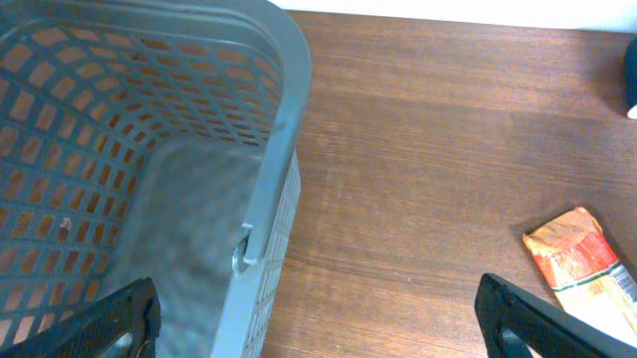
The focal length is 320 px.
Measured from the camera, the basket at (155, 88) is 355 millimetres away.
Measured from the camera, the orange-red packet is 385 millimetres away.
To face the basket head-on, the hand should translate 181 millimetres left and 7 millimetres up.
